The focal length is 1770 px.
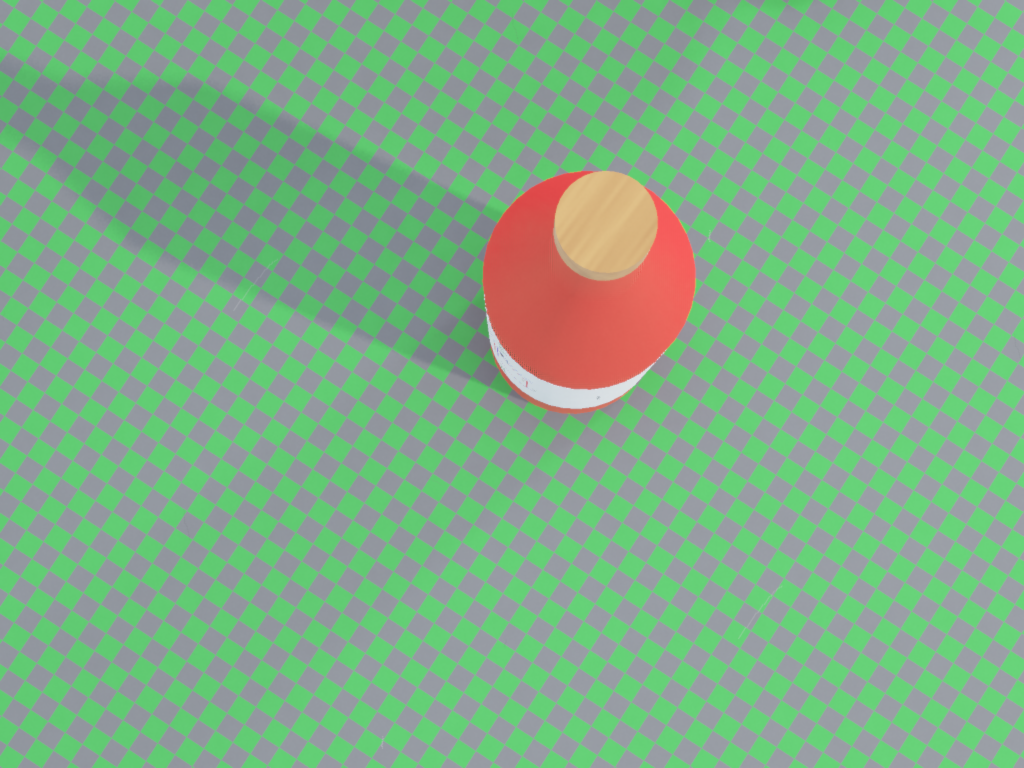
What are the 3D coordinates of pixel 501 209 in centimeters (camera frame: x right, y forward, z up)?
(-0.5, 81.9, 8.1)

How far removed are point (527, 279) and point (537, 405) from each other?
218mm

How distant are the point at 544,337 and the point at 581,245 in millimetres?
97

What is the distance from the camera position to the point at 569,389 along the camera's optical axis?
66.5 cm

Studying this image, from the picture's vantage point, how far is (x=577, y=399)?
0.715 meters

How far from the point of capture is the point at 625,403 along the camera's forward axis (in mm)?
812

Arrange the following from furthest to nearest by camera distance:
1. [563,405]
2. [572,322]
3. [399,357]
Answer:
1. [399,357]
2. [563,405]
3. [572,322]

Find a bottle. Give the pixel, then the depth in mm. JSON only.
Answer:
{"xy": [585, 289], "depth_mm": 554}

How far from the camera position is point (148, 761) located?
80.0cm

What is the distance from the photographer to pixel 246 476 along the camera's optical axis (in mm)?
809

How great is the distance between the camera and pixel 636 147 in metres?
0.821

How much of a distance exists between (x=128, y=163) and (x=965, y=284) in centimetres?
39.2

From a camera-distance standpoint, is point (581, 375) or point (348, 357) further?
point (348, 357)

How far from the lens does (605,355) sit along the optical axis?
609mm

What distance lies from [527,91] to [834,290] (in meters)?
0.170

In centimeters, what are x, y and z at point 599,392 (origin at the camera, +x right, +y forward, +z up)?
(3.4, 68.3, -0.3)

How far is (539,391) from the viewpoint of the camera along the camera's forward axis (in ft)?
2.363

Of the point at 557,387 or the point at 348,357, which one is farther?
the point at 348,357
